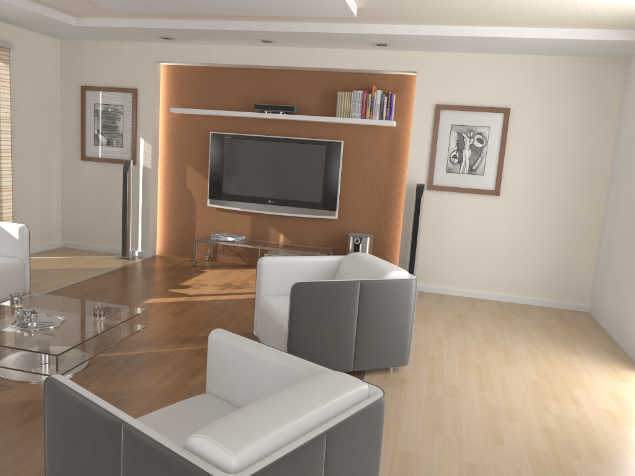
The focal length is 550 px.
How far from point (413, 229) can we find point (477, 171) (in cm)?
89

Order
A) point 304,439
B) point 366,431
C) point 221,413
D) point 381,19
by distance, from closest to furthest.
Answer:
1. point 304,439
2. point 366,431
3. point 221,413
4. point 381,19

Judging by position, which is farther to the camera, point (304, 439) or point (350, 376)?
point (350, 376)

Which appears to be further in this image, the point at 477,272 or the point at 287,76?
the point at 287,76

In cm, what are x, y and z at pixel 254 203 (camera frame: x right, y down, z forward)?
(-74, -41, 648)

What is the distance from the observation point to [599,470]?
107 inches

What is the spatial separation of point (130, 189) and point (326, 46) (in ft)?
9.14

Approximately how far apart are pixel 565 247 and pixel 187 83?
4.60 m

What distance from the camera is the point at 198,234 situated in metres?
6.78

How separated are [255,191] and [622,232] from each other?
3800mm

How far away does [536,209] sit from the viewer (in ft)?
18.4

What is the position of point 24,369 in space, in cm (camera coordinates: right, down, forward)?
(-157, 71, 295)

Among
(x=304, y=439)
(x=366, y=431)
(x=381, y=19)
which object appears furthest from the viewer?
(x=381, y=19)

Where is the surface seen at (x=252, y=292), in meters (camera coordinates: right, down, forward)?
(-0.65, 0.54, 5.45)

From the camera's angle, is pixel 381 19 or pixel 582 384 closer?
pixel 582 384

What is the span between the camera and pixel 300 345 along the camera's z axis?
3383 mm

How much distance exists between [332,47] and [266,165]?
1497 millimetres

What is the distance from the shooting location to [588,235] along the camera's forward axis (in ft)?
18.2

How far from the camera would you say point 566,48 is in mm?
4982

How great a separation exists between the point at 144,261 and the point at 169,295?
148 centimetres

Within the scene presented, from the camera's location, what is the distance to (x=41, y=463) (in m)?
2.43

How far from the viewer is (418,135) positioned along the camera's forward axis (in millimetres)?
5778

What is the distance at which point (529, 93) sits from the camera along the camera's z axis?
5.48 metres
